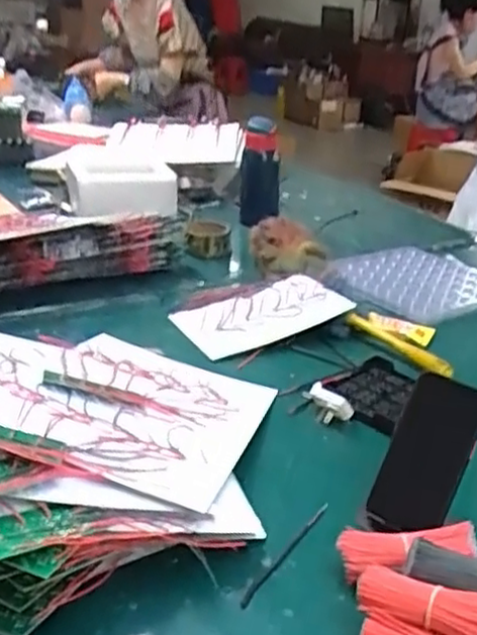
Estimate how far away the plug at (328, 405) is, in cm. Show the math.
Edges: (319, 381), (340, 421)
Actual span ~ 5.3 cm
Apparent span = sqrt((340 - 319)**2 + (421 - 381)**2) = 45 px
Focal length ~ 700 px
Depth = focal length * actual span / apparent span = 700 * 5.3 / 45 = 82.4 cm
